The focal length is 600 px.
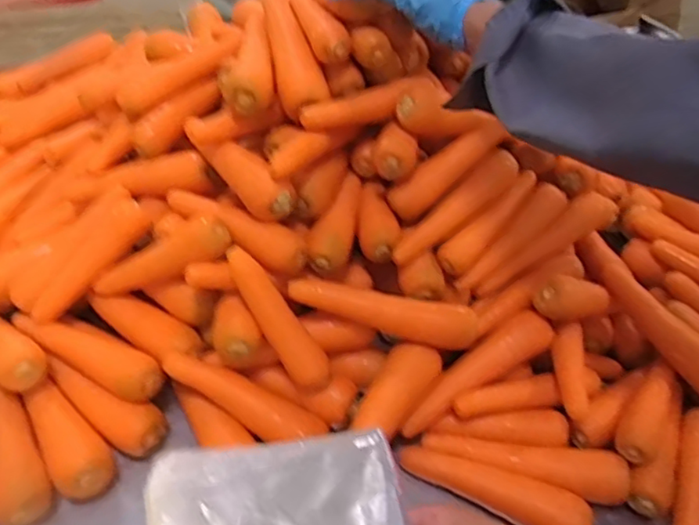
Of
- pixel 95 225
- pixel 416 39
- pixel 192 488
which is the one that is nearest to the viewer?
pixel 192 488

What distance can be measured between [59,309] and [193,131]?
0.773 feet

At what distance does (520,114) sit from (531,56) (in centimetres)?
5.5

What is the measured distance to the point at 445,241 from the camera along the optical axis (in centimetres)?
68.8

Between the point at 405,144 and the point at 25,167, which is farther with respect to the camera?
the point at 25,167

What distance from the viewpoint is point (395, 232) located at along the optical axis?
675 millimetres

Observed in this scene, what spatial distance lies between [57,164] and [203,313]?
324mm

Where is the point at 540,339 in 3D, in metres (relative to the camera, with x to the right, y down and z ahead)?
(0.211, 0.085, 0.656)

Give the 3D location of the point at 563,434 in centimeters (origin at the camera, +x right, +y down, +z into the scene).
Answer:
(22.7, 18.2, 62.7)

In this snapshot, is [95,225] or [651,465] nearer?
[651,465]

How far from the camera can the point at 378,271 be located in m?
0.700

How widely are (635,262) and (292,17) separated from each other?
0.548m

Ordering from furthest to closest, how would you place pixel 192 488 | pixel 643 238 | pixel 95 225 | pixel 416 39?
pixel 643 238, pixel 416 39, pixel 95 225, pixel 192 488

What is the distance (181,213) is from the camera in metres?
0.660

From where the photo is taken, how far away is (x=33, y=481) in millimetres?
551

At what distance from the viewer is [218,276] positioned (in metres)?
0.598

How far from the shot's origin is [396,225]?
0.676m

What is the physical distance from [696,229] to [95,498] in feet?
2.582

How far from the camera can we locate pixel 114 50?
0.934 meters

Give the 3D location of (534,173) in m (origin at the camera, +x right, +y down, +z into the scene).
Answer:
(0.227, -0.109, 0.731)

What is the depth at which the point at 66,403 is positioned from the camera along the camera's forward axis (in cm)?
61.4

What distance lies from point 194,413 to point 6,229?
332 millimetres
